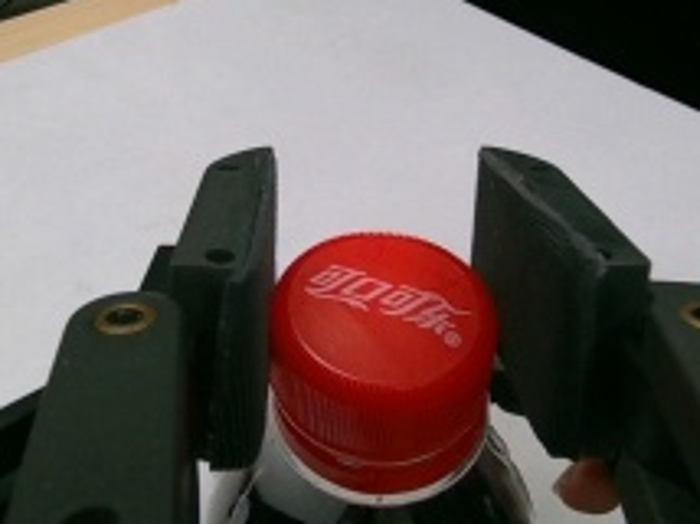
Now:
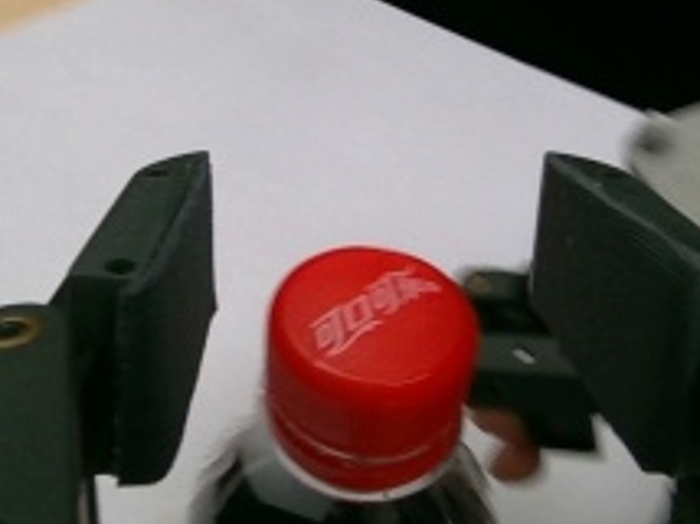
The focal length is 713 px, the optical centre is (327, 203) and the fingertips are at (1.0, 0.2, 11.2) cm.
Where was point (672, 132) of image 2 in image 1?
out of view
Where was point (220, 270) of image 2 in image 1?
[281, 261]
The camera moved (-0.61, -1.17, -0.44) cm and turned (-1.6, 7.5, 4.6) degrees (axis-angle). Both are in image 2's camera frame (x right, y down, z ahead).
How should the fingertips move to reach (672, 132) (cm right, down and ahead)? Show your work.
Match in image 1: out of view, so can't triangulate
Estimated depth ≈ 15.2 cm
Right of the camera = (x − centre x) × depth / focal length = (672 − 327) × 15.2 / 713 = 7.4 cm
Down from the camera = (y − centre y) × depth / focal length = (132 − 203) × 15.2 / 713 = -1.5 cm
Offset = (right, down, depth) − fingertips = (7.4, -1.5, 15.2) − (1.0, 0.2, 11.2) = (6.4, -1.7, 4.0) cm
Between the fingers? no
